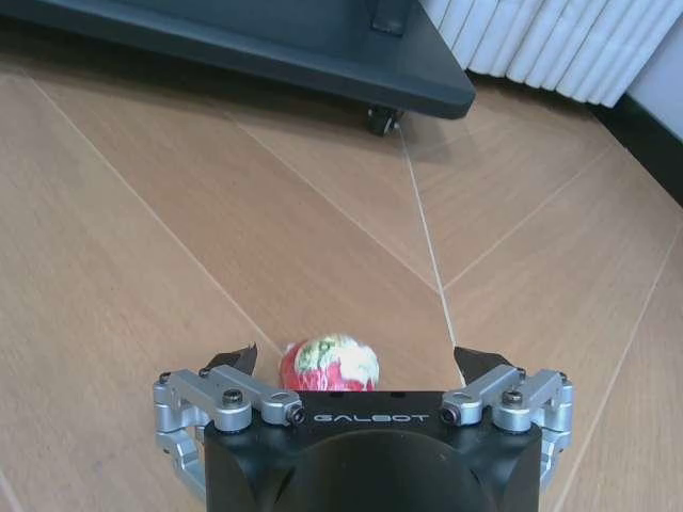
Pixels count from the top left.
Kindly provide the distance between the wood floor near 193,245 and the surface at 219,204. A rough figure will do.
Answer: 2 inches
Please compute the straight-line distance between the garbage near 329,364 and the surface at 43,466.
(a) 6 inches (b) 26 inches (c) 3 inches (d) 12 inches
Answer: (a) 6 inches
The surface at 586,229 and the wood floor near 193,245: which one is nearer to the camera?
(a) the wood floor near 193,245 (b) the surface at 586,229
Answer: (a) the wood floor near 193,245
Where along the depth axis is the garbage near 329,364, counting from the camera?
(a) 21 inches (b) 5 inches (c) 13 inches (d) 8 inches
Answer: (d) 8 inches
Depth-wise, which is further back, the surface at 43,466 or the surface at 622,249?
(a) the surface at 43,466 (b) the surface at 622,249
Answer: (b) the surface at 622,249
i need the depth for the surface at 219,204
(a) 14 inches (b) 8 inches
Answer: (a) 14 inches
Depth to the surface at 210,178, please.
(a) 28 inches (b) 14 inches (c) 4 inches (d) 7 inches
Answer: (b) 14 inches
does the surface at 28,475 exceed 3 inches in distance from the camera
(a) Yes (b) No
Answer: (a) Yes
